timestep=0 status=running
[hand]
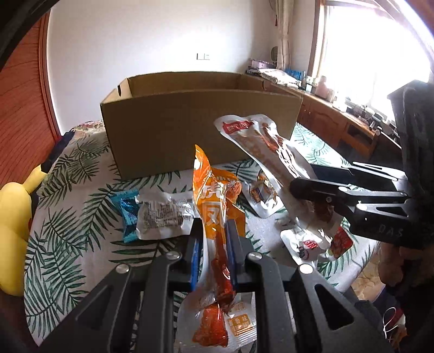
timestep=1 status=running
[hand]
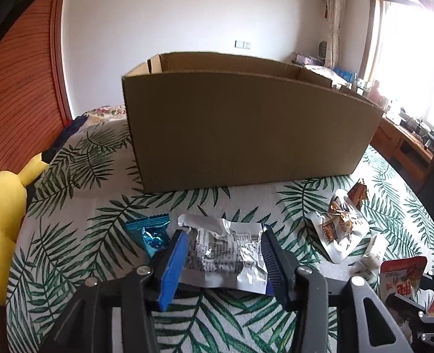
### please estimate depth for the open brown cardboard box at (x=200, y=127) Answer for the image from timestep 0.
0.210 metres from the camera.

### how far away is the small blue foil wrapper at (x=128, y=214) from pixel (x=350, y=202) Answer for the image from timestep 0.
My estimate is 0.206 metres.

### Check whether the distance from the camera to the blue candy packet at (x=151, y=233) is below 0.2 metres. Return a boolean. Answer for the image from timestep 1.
True

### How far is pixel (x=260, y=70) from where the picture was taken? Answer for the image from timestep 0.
Close to 1.554 metres.

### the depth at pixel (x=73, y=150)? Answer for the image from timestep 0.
Pixel (x=73, y=150) sits about 0.277 metres away.

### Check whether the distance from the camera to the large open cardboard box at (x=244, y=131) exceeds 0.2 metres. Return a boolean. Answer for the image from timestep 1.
False

